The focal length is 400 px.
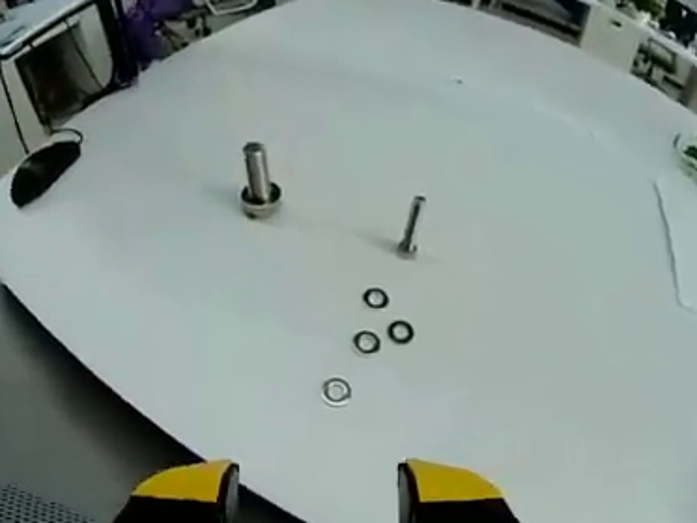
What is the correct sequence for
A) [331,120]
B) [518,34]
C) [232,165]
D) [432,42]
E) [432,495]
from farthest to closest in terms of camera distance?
1. [518,34]
2. [432,42]
3. [331,120]
4. [232,165]
5. [432,495]

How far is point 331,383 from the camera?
253mm

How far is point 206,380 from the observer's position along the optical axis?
248 millimetres

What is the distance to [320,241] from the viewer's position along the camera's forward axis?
32.9 centimetres

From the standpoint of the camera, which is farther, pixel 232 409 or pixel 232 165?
pixel 232 165

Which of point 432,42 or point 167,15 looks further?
point 167,15

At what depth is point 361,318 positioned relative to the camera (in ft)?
0.939

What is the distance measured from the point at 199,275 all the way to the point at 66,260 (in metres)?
0.146

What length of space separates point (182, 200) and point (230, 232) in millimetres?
73

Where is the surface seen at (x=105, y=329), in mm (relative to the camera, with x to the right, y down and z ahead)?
(-189, 51, 264)

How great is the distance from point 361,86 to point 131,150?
1.031ft

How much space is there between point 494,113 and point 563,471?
450mm

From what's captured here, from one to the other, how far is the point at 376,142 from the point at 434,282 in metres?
0.191

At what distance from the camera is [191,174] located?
14.98 inches

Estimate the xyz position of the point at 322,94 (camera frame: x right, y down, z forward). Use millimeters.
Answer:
(-30, -223, 494)

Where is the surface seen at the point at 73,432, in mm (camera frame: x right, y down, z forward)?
(-196, 122, 214)

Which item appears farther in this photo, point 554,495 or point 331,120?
point 331,120

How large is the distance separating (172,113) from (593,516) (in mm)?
617

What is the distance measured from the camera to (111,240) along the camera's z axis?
322 mm

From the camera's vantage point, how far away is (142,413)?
227mm

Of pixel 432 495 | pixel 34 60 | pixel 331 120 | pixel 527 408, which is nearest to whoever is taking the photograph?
pixel 432 495

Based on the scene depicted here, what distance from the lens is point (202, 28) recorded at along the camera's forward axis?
6.602 ft

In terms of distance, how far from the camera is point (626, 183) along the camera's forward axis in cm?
43.6
